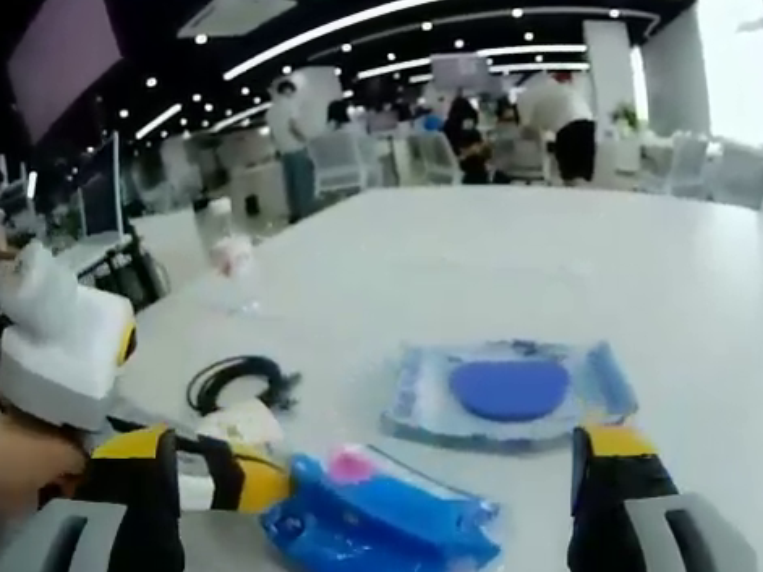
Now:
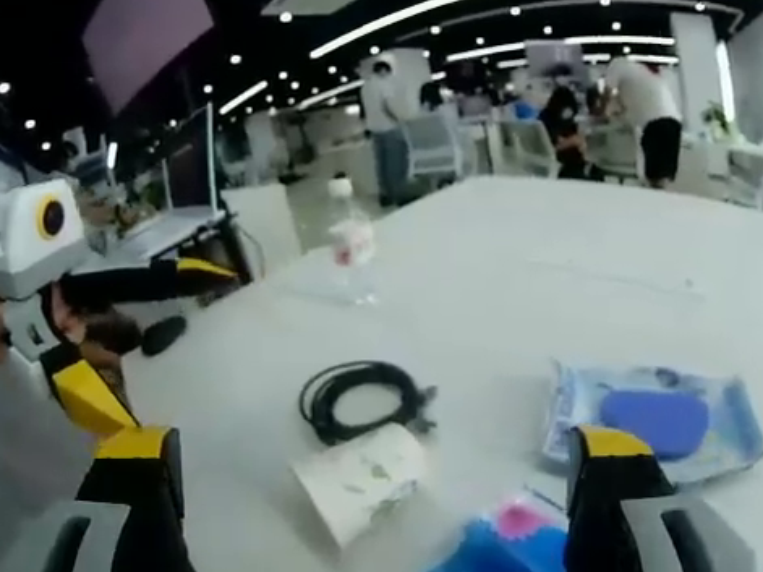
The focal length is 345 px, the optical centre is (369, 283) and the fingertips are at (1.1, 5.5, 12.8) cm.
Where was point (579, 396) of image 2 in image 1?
[426, 369]
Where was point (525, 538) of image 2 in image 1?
[358, 483]
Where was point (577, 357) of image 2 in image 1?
[433, 337]
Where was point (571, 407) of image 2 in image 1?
[415, 379]
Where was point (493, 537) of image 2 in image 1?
[323, 480]
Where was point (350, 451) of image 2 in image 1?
[211, 416]
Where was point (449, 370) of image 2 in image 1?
[317, 357]
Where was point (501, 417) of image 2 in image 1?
[355, 392]
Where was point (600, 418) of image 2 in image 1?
[450, 388]
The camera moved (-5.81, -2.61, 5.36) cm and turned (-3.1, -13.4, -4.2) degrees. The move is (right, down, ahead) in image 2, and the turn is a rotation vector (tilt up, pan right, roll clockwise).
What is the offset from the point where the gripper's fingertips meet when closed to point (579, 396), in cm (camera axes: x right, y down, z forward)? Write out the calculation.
Same point in image 1: (426, 369)
Lens distortion: too large to triangulate
Estimated depth ≈ 23.8 cm
Right of the camera ≈ 17.4 cm
Down from the camera ≈ 9.4 cm
From the fingertips = (right, down, depth) - fingertips = (17.4, 9.4, 23.8) - (1.1, 5.5, 12.8) = (16.3, 3.9, 11.0) cm
Is that point where the fingertips would close? no
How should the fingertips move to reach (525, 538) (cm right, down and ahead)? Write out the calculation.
Same point in image 1: (358, 483)
Lens distortion: too large to triangulate
Estimated depth ≈ 15.4 cm
Right of the camera ≈ 9.7 cm
Down from the camera ≈ 15.9 cm
From the fingertips = (right, down, depth) - fingertips = (9.7, 15.9, 15.4) - (1.1, 5.5, 12.8) = (8.6, 10.4, 2.6) cm
Is that point where the fingertips would close? no
